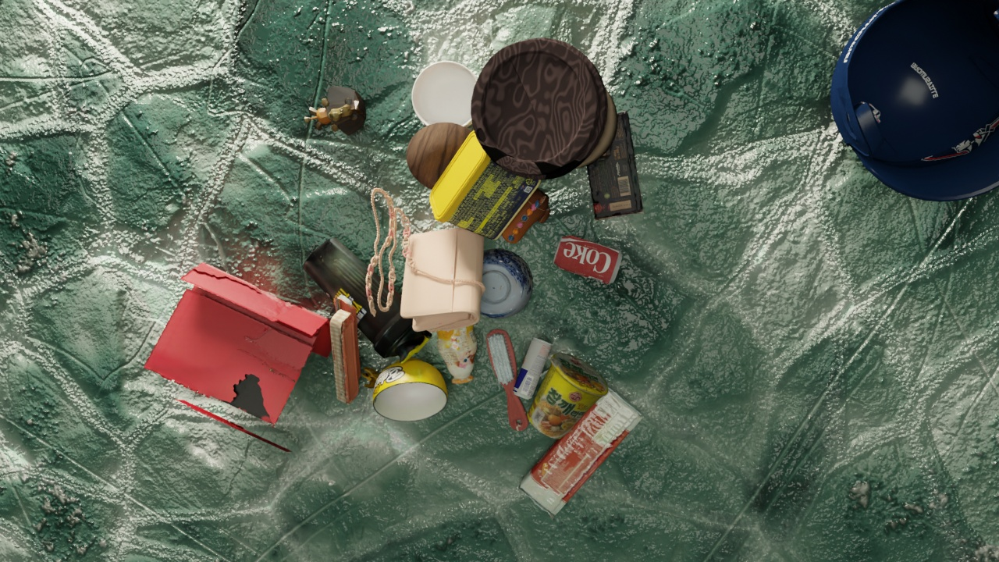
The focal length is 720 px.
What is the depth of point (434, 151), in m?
1.06
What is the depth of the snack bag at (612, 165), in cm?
108.2
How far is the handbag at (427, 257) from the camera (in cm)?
102.3
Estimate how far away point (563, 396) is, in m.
1.06
